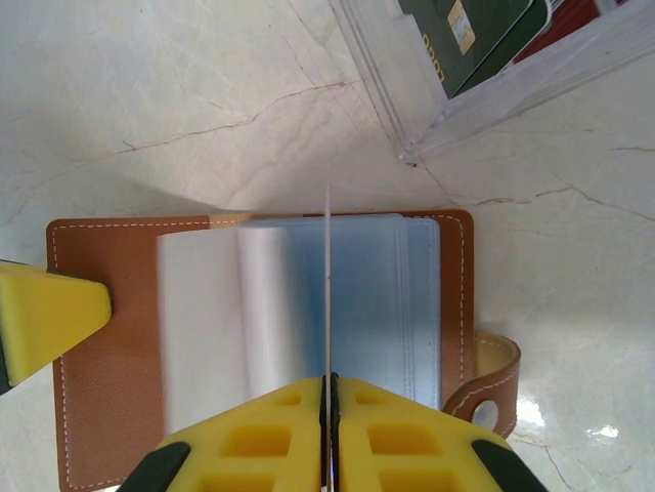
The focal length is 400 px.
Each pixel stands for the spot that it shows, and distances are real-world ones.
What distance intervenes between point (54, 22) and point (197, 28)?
0.252ft

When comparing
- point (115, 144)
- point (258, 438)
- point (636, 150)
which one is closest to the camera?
point (258, 438)

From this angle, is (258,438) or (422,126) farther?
(422,126)

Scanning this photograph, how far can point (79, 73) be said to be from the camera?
180 mm

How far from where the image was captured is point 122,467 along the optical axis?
153 millimetres

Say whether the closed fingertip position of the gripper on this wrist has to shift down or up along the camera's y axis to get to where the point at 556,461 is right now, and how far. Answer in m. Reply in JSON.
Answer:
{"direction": "down", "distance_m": 0.037}

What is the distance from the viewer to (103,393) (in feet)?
0.50

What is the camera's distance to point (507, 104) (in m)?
0.13

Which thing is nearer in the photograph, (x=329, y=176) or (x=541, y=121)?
(x=541, y=121)

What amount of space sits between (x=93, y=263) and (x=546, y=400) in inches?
6.64

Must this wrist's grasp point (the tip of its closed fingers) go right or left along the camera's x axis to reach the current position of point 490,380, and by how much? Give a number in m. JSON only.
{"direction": "right", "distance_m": 0.046}

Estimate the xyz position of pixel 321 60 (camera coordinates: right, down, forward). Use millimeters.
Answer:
(0, -67, 144)

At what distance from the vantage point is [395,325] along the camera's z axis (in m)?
0.13

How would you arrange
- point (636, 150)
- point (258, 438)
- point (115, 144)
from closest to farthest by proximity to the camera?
1. point (258, 438)
2. point (636, 150)
3. point (115, 144)

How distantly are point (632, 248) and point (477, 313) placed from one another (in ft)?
0.16

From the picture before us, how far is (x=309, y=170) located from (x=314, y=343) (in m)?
0.06

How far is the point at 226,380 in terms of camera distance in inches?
5.57

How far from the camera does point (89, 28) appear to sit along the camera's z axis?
0.17m

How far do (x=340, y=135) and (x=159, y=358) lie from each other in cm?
10.7

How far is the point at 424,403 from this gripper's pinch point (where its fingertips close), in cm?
5.1

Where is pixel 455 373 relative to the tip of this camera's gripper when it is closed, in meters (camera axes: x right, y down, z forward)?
(0.043, 0.007, 0.040)

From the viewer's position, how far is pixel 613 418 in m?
0.13

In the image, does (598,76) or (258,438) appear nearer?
(258,438)

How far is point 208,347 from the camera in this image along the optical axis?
14.2cm

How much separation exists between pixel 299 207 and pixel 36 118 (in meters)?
0.14

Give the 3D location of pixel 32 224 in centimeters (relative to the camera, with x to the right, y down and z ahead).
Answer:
(-14.7, -1.1, 20.1)

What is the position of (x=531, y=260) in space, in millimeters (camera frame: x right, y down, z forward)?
(68, 4, 130)
